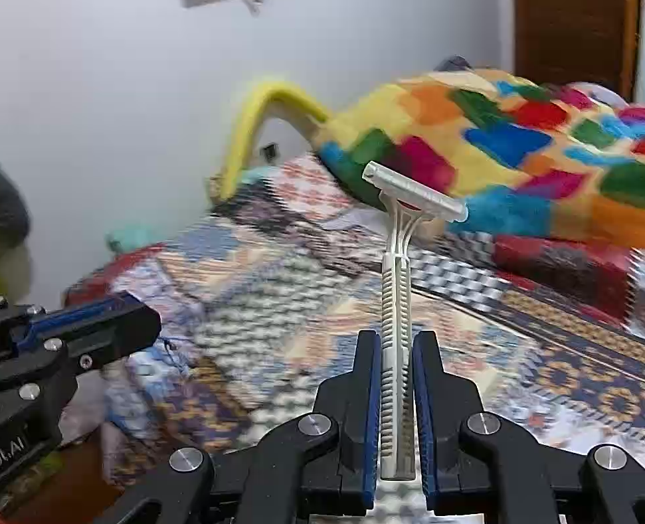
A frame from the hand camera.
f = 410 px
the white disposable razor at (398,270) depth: 5 inches
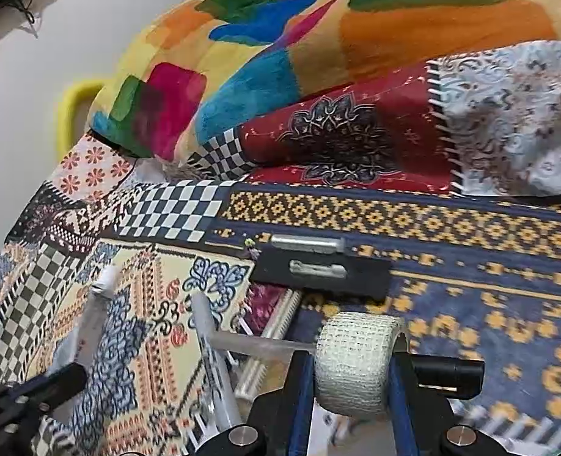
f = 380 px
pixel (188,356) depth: 8 inches
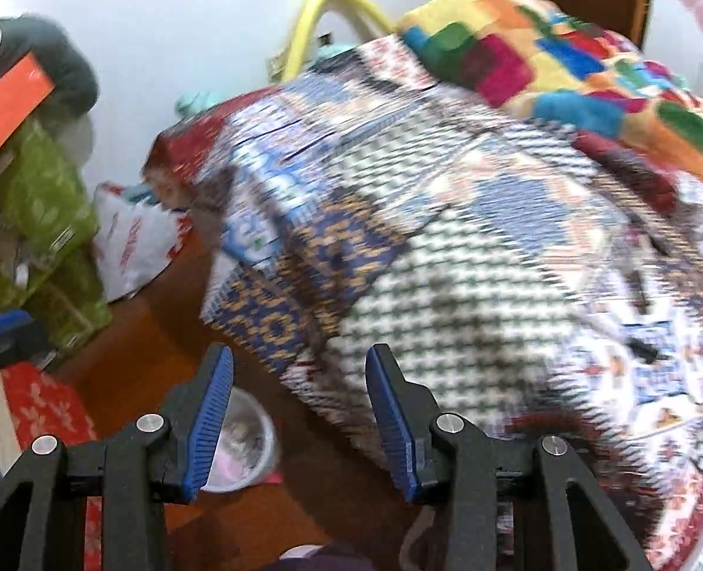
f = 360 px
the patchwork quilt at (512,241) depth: 14 inches
